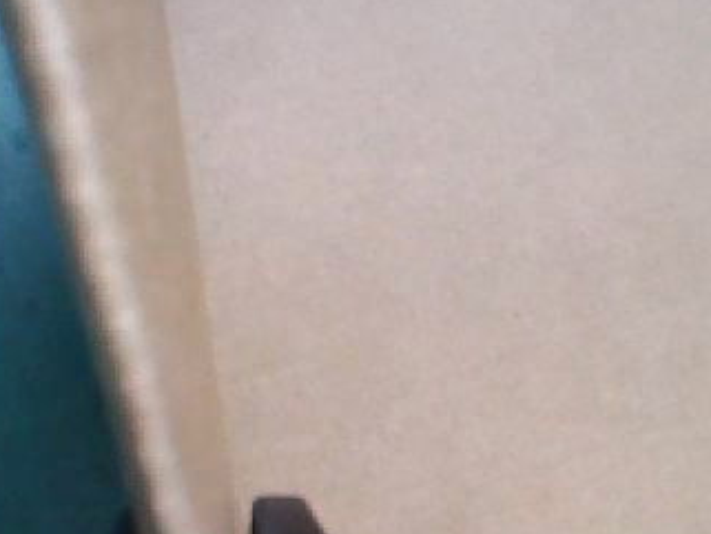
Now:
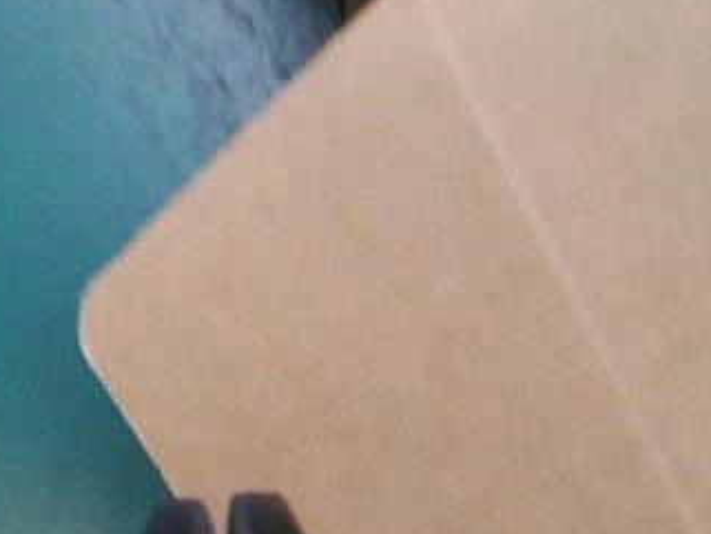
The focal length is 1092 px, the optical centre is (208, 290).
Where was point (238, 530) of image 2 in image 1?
on the gripper
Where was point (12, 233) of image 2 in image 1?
out of view
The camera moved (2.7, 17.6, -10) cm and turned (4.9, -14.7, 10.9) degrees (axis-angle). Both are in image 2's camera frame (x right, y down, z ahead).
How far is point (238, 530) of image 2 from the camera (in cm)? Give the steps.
Same point in image 1: it moves with the camera, so can't triangulate
Estimated depth ≈ 10.6 cm
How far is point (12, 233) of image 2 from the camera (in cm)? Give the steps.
Same point in image 1: out of view, so can't triangulate
Estimated depth ≈ 32.1 cm
